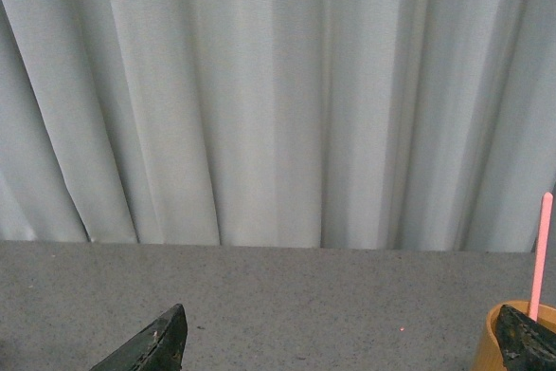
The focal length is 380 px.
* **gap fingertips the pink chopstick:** 298 millimetres.
